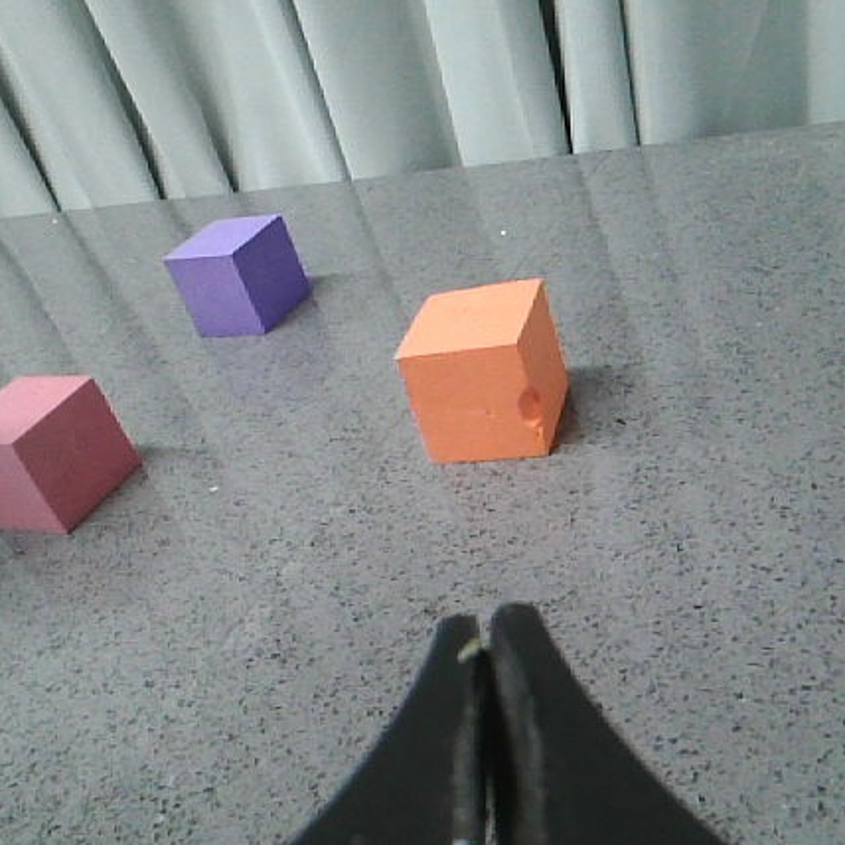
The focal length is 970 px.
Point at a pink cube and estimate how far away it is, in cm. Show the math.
Pixel: (40, 453)
Edges: (0, 389), (86, 514)
Apparent span = sqrt((86 - 0)^2 + (514 - 389)^2) = 152 px
True span ≈ 8.2 cm
Distance = focal length * true span / apparent span = 970 * 8.2 / 152 = 52.3 cm
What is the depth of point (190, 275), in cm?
63.8
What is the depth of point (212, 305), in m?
0.646
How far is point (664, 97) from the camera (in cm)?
71.5
